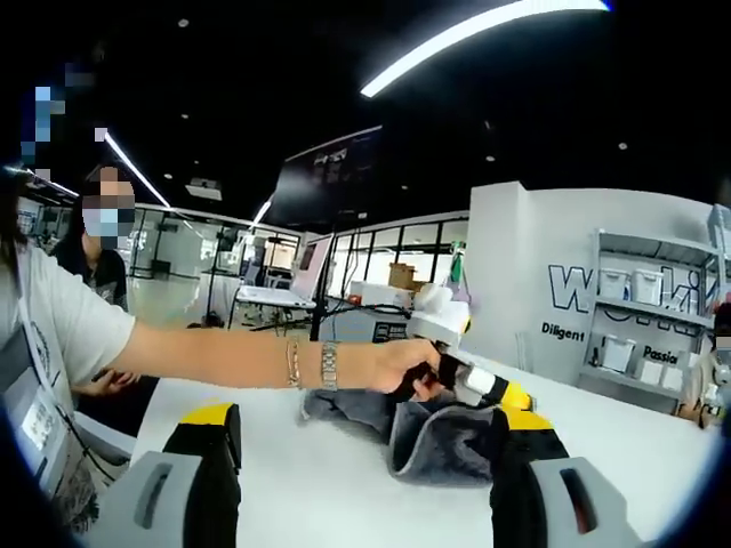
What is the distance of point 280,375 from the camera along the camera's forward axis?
245 millimetres

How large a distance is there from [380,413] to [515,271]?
2415mm

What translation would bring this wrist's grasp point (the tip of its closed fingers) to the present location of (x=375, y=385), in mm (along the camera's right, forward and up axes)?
(0, 122, -50)

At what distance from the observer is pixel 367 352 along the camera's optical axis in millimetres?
257

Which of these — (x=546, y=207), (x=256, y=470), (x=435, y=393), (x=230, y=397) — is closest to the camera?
(x=256, y=470)

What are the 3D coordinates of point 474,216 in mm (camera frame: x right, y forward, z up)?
(1341, 2609, 907)

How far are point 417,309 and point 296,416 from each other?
0.786 feet

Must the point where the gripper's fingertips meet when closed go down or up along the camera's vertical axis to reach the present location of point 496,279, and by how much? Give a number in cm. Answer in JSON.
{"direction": "up", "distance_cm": 17.7}

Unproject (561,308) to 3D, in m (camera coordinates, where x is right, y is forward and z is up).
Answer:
(1.873, 1.709, -0.176)

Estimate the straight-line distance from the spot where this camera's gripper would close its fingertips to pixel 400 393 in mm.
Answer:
148

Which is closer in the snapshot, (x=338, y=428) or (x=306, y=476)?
(x=306, y=476)

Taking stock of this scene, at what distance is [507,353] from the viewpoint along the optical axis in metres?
2.067

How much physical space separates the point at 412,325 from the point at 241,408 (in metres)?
0.277

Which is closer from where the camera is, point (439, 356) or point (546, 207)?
point (439, 356)

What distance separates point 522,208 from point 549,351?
1544mm

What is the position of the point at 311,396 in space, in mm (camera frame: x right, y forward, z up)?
(-92, 376, -183)

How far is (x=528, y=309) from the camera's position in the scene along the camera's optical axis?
198.4 cm

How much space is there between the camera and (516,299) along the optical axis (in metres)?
2.095

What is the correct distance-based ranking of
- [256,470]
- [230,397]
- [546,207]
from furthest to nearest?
[546,207]
[230,397]
[256,470]

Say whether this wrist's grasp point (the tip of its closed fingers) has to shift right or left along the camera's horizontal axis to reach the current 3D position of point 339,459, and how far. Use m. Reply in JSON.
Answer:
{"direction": "left", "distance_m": 0.042}

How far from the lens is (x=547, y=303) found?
1836 mm

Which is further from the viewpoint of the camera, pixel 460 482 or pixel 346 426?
pixel 346 426

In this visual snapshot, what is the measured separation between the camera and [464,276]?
2.575 meters

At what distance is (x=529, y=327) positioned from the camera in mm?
1950

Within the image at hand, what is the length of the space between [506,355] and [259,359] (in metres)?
2.481

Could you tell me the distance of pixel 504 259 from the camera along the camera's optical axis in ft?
7.403

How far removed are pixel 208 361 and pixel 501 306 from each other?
256.3 cm
